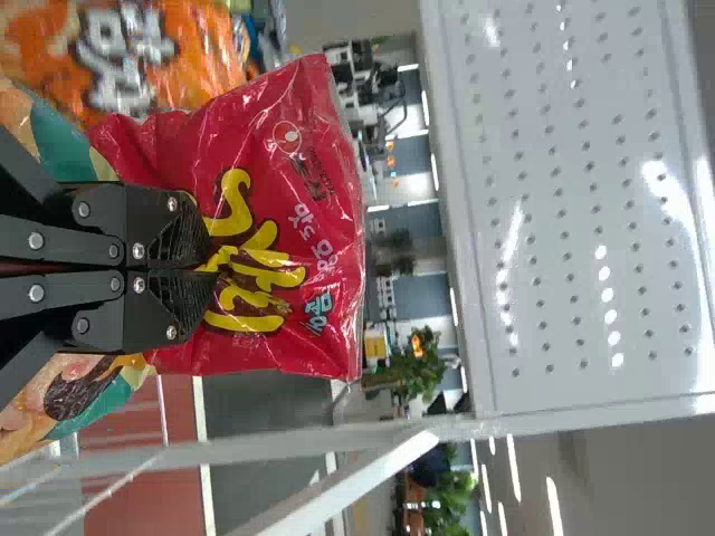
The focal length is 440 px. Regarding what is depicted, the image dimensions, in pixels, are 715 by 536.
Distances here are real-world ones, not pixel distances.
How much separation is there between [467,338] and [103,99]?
295 mm

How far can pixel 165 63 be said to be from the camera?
307mm

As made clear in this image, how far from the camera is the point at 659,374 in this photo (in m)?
0.309

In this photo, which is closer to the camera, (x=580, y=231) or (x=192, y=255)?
(x=192, y=255)

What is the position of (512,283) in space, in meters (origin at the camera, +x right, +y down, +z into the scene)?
(0.108, 0.013, 0.318)

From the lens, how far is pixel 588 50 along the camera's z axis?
322mm

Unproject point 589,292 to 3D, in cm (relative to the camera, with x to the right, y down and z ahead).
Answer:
(16.2, 1.9, 31.3)

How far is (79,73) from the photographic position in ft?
0.925

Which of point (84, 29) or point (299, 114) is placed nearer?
point (299, 114)

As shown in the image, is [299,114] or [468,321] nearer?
[299,114]

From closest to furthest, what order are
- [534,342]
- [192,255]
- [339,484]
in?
[192,255]
[339,484]
[534,342]

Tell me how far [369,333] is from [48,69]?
6.857 m

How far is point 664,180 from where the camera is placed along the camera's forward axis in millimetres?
316

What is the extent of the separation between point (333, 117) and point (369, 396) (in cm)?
689.8

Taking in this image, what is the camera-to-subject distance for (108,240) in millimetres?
119

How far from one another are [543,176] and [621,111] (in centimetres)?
7.5

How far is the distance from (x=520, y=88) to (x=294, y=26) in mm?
2155

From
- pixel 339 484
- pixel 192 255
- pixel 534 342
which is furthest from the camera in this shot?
pixel 534 342

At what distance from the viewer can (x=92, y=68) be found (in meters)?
0.285

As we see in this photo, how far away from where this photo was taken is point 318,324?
195 millimetres

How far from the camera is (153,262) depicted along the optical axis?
14.1 centimetres

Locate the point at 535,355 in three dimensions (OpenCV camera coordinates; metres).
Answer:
(0.123, 0.064, 0.312)

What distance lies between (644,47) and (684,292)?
7.12 inches
